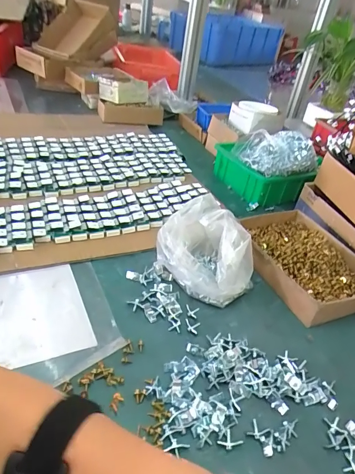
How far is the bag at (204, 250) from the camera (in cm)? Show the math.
Endpoints: (174, 213), (246, 291)
Real size ≈ 15.9 cm
Size in the image = sqrt((246 - 174)^2 + (291 - 213)^2) = 106 px
Focal length ≈ 370 px
Distance from the camera = focal length * real size / size in the image = 370 * 15.9 / 106 = 55.5 cm
